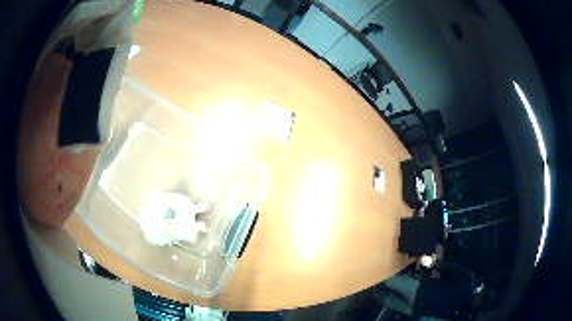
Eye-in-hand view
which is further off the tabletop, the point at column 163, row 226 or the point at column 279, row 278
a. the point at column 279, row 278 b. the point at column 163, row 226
b
